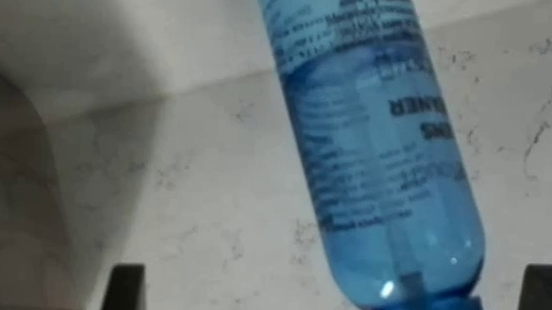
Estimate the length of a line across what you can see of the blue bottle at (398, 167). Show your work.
Actual size ≈ 3.1 cm
Edges: (310, 195), (459, 149)
Size in pixels = √((459 − 310)² + (195 − 149)²) = 156 px
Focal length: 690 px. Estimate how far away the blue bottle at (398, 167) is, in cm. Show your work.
Distance = focal length × actual size / size in pixels = 690 × 3.1 / 156 = 13.7 cm
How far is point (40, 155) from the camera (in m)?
0.215
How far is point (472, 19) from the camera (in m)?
0.235
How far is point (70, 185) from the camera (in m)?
0.240
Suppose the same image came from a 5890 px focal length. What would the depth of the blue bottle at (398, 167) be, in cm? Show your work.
Distance = focal length × actual size / size in pixels = 5890 × 3.1 / 156 = 117.0 cm
